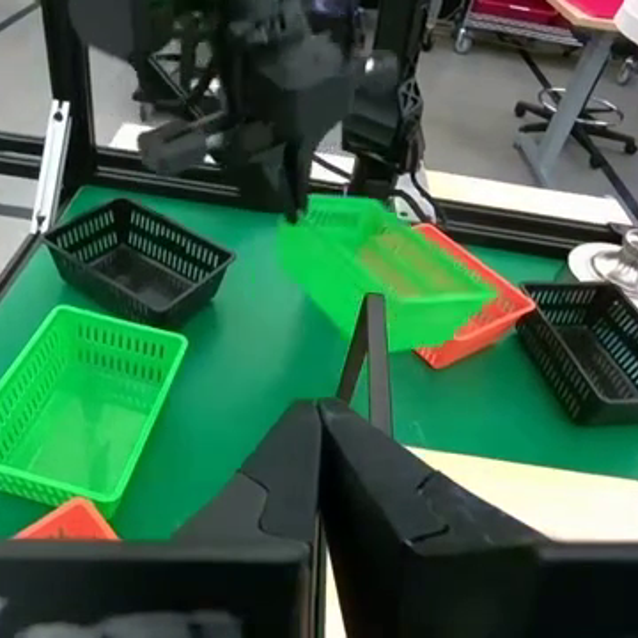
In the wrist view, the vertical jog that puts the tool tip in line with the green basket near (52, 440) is 183 millimeters down.
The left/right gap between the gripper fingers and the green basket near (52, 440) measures 170 millimeters to the left.
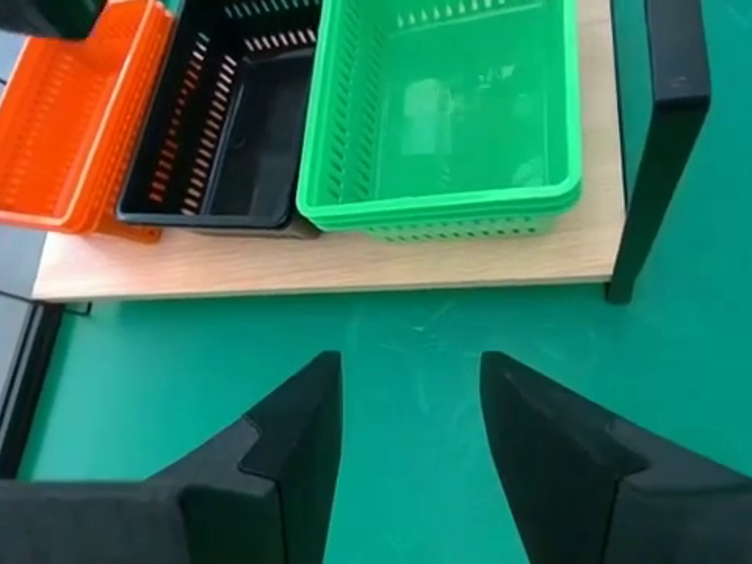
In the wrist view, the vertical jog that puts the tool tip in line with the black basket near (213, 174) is 10 millimeters up.
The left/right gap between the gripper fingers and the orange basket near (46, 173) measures 242 millimeters to the left.
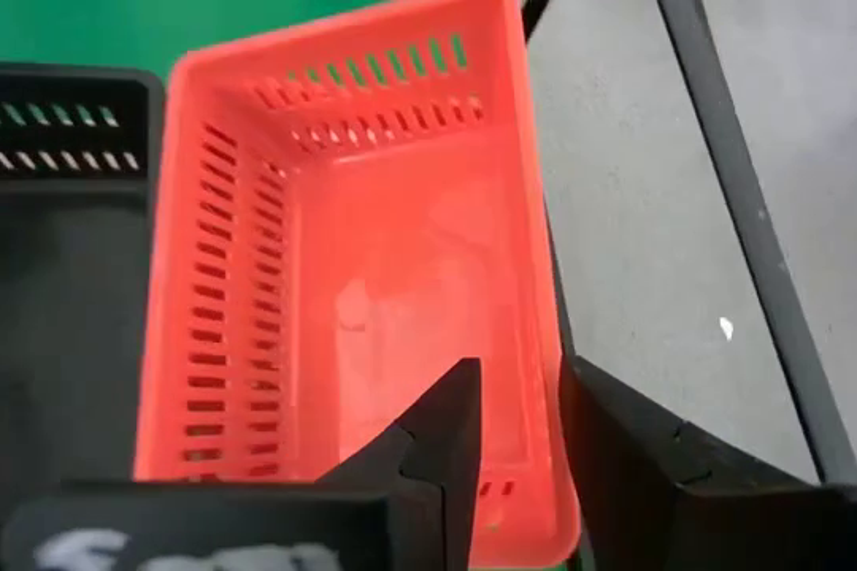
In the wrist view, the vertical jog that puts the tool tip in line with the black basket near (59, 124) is 48 millimeters up.
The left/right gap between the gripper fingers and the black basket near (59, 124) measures 156 millimeters to the left.
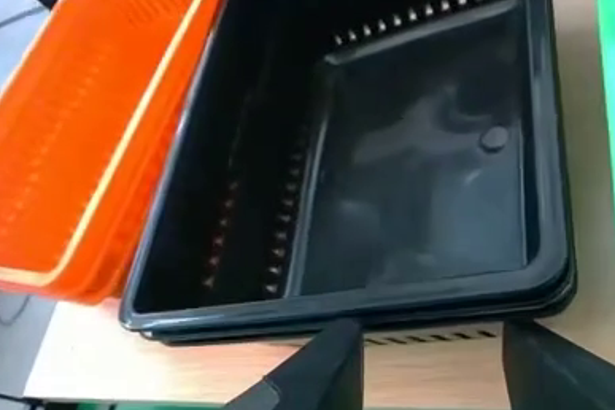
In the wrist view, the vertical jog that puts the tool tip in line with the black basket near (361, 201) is 7 millimeters up.
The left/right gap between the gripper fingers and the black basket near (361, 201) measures 20 millimeters to the left.
